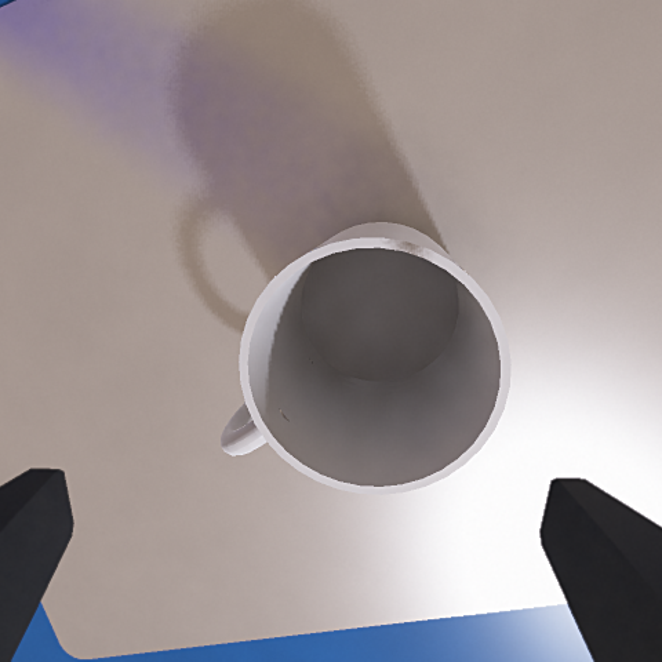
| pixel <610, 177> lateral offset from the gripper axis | 13.8 cm right. |
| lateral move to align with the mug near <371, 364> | 3.3 cm right. |
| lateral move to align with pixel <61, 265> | 14.0 cm left. |
